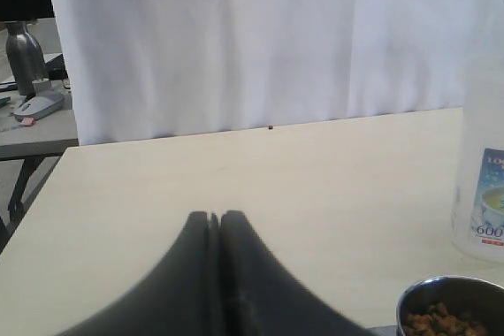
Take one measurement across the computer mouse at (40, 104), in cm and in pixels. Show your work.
Actual span ~ 11.4 cm
Edge pixels: (16, 117), (62, 94)
Apparent span = sqrt((62 - 16)**2 + (117 - 94)**2) = 51 px
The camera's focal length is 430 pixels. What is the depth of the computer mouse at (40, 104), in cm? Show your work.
Depth = focal length * actual span / apparent span = 430 * 11.4 / 51 = 96.1 cm
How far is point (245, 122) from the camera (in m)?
0.688
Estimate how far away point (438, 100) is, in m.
0.690
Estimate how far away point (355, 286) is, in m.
0.379
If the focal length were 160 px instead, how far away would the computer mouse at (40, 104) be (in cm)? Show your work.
Depth = focal length * actual span / apparent span = 160 * 11.4 / 51 = 35.8 cm
